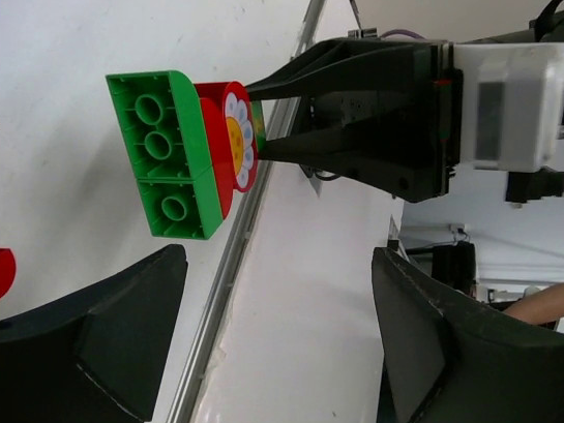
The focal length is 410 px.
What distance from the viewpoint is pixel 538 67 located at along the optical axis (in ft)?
0.448

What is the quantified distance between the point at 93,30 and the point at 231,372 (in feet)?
1.111

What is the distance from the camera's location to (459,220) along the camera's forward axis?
259.1 cm

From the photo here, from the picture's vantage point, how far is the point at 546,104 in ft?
0.449

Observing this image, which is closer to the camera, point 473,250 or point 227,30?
point 227,30

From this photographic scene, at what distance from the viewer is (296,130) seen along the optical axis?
558 millimetres

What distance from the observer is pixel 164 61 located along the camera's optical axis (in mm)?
360

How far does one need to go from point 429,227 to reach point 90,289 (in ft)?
9.351

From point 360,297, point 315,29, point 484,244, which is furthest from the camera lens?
point 484,244

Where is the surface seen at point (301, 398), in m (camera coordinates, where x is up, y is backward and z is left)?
(-0.261, -0.563, -0.028)

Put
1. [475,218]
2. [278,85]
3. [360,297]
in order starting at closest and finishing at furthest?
[278,85] → [360,297] → [475,218]

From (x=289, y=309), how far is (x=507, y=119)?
1.413 feet

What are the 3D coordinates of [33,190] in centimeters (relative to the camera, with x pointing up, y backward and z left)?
(1.3, -26.1, 15.9)

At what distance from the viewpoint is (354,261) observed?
0.761 metres

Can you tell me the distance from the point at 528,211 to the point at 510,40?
2471 mm

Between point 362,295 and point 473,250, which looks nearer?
point 362,295

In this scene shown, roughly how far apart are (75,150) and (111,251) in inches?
3.10

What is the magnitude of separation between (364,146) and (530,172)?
105 mm

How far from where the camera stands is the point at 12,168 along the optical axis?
25.1cm

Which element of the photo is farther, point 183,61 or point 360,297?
point 360,297

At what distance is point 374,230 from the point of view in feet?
2.857

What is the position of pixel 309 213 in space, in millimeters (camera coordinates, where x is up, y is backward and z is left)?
(-3, -599, -41)

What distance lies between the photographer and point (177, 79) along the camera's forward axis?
0.162 m
